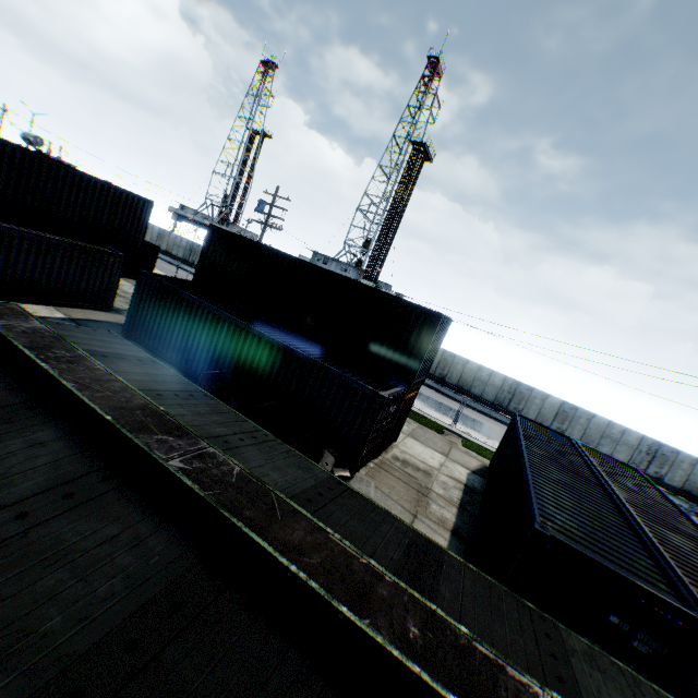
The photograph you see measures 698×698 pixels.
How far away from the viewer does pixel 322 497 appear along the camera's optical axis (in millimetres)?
3549

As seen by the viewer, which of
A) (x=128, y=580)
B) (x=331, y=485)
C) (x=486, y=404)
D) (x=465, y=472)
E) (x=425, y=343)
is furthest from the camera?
(x=486, y=404)

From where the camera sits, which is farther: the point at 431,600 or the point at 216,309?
the point at 216,309

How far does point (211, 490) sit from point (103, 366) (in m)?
2.21

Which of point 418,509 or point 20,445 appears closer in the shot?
point 20,445

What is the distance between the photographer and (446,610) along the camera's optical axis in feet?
8.86

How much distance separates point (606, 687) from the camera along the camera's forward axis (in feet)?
8.76

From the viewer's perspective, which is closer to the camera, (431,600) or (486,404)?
(431,600)

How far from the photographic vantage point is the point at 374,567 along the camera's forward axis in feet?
8.37

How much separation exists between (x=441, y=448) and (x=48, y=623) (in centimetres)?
1700

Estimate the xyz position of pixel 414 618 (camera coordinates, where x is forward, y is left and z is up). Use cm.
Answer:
(226, -43, -175)

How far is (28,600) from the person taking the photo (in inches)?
71.5

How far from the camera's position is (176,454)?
9.56ft

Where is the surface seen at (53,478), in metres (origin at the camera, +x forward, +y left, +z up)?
(2.51, 2.12, -0.93)

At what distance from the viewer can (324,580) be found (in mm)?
2273

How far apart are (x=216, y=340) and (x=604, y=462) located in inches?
647

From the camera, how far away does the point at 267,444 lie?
423cm

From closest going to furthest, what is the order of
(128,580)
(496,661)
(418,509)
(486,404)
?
(128,580) < (496,661) < (418,509) < (486,404)

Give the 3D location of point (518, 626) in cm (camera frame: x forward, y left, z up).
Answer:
(292, -142, -232)

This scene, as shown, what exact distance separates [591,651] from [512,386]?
104 feet

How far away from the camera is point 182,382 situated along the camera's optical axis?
5016 millimetres

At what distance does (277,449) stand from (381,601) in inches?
88.4

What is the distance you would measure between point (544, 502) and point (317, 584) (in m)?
7.42
